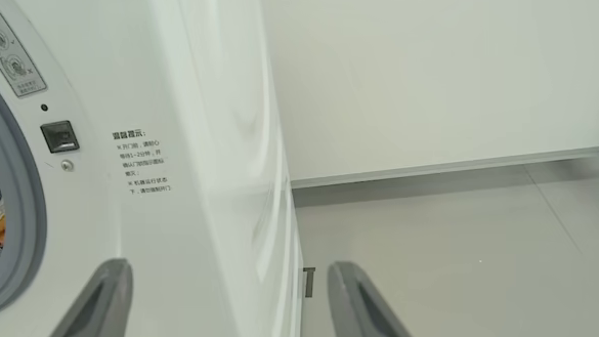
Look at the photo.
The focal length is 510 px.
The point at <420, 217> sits 0.965 m from the camera.
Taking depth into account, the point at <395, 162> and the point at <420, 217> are 0.109 m apart.
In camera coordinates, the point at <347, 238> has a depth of 0.932 m.
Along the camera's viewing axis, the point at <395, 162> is 0.969 m out.
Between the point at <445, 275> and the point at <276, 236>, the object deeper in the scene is the point at <445, 275>.
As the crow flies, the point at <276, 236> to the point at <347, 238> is 0.361 m.
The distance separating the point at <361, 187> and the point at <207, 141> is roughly 0.771 m.
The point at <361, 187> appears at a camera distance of 1.082 m.
